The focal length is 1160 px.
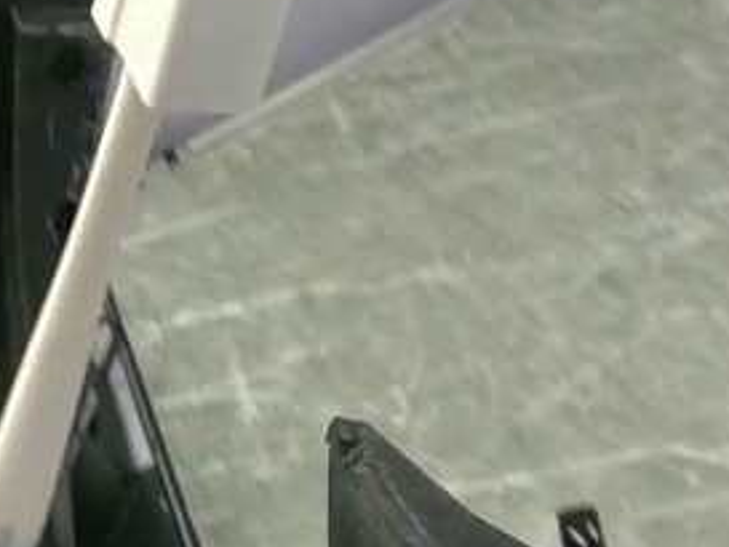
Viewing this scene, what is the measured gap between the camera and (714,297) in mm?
588

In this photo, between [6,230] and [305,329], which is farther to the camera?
[305,329]

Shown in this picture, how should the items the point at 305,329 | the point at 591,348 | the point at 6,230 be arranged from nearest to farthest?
the point at 6,230, the point at 591,348, the point at 305,329

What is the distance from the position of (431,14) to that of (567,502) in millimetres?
378

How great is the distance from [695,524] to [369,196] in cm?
27.4

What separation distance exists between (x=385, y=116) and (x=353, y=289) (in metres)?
0.137

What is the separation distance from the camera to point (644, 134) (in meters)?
0.666

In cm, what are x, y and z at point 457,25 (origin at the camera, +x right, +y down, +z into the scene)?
(5.7, -16.0, 77.2)

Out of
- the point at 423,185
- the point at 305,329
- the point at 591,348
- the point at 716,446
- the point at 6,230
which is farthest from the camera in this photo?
the point at 423,185

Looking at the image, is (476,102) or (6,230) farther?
(476,102)

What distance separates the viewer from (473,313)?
62.4 cm

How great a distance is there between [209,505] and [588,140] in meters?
0.292

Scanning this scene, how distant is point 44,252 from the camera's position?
0.768 ft

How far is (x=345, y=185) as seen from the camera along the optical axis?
710mm

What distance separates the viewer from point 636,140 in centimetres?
66.6

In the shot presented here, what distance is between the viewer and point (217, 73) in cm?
12.6

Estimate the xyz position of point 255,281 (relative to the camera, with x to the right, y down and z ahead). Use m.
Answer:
(-0.066, 0.005, 0.683)

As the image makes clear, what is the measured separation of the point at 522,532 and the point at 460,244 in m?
0.178

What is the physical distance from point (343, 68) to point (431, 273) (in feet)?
0.653

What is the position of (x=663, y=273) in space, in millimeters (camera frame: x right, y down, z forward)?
(144, 0, 605)

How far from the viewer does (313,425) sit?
0.607m

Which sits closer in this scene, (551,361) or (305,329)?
(551,361)

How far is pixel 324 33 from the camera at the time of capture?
82.0 centimetres
